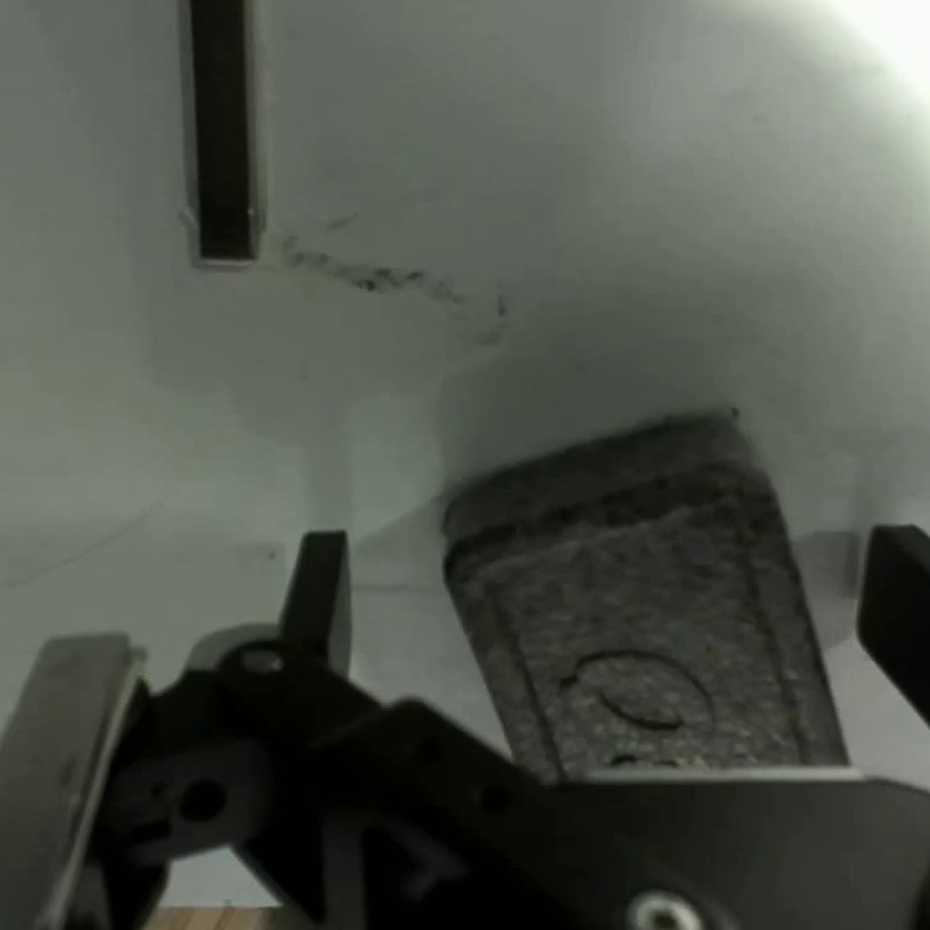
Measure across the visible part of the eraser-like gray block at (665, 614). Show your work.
Real span ≈ 5.1 cm
Edges: (478, 664), (801, 578)
Apparent span = √((801 − 478)² + (664 − 578)²) = 334 px
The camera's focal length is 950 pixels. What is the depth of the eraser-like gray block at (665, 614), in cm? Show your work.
Distance from the camera = focal length × real span ÷ apparent span = 950 × 5.1 ÷ 334 = 14.5 cm
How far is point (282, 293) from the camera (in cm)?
16.5
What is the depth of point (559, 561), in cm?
14.6
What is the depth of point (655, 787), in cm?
9.6
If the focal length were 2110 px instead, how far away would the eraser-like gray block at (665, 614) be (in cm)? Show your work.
Distance from the camera = focal length × real span ÷ apparent span = 2110 × 5.1 ÷ 334 = 32.2 cm
